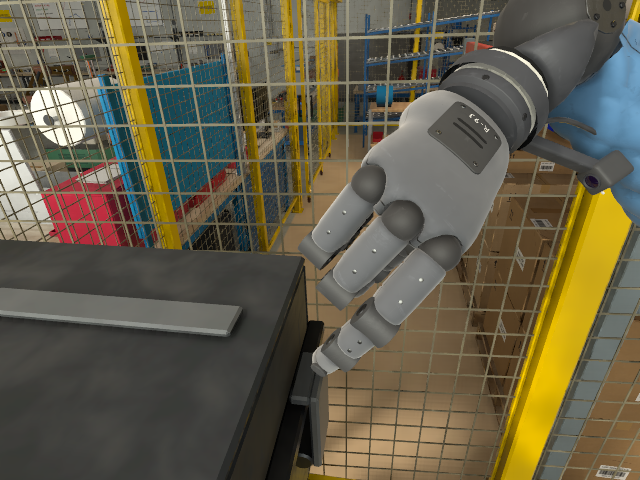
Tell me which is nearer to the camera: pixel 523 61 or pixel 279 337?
pixel 523 61

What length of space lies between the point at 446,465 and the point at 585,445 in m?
0.585

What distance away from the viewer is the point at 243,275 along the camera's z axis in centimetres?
33.4

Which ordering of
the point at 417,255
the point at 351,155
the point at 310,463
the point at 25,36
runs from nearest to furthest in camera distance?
the point at 417,255, the point at 310,463, the point at 351,155, the point at 25,36

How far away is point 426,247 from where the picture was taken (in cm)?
17.9

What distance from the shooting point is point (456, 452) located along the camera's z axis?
5.900 feet

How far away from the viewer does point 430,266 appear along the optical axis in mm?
176

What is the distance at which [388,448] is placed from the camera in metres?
1.825

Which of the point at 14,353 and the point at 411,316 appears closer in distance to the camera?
the point at 14,353

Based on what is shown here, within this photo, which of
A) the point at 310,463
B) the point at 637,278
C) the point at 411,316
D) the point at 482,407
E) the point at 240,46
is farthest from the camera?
the point at 411,316

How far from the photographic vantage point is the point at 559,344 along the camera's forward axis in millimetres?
653

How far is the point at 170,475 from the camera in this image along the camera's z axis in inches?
7.32

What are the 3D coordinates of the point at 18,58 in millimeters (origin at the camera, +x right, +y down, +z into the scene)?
(-8251, -4967, 10747)

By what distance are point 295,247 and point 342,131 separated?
14.204 ft

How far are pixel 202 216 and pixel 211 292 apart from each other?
6.169ft

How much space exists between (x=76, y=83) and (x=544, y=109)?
5.557 ft

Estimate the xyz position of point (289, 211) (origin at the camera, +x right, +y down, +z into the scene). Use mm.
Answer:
(-293, -274, 3778)

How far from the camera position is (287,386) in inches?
12.33

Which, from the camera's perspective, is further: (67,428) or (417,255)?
(67,428)

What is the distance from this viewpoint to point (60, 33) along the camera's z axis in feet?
33.616

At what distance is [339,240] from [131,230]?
1685mm

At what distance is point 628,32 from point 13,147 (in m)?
2.717

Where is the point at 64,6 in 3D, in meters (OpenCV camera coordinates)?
(-6.437, -5.883, 9.893)
